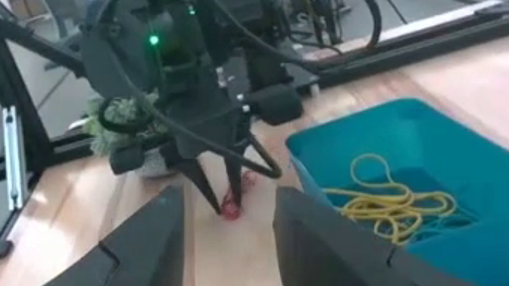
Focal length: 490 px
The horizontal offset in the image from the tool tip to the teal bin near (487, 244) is 162 mm right.
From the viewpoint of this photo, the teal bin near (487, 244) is 277 mm away.
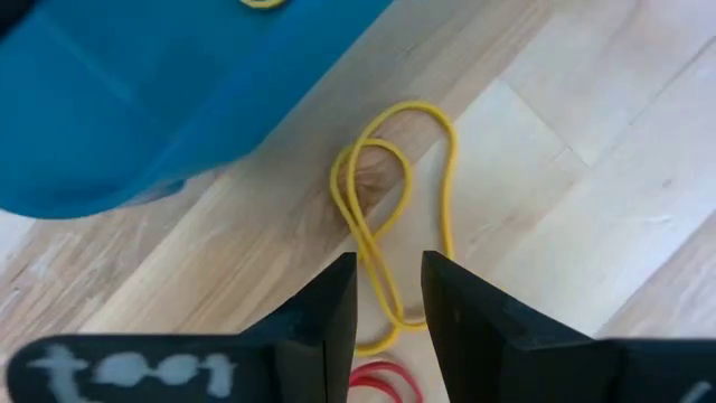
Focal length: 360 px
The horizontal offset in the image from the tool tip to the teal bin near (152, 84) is 74 mm left.
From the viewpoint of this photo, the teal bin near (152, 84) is 111 mm away.
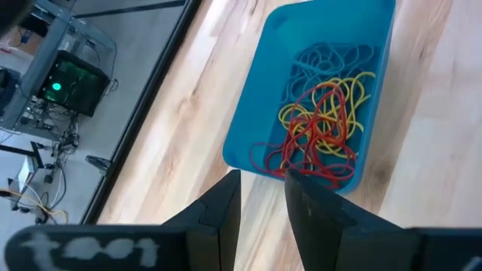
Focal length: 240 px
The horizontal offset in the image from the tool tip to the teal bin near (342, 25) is 96 mm right.
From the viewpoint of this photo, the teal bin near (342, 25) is 260 mm away.
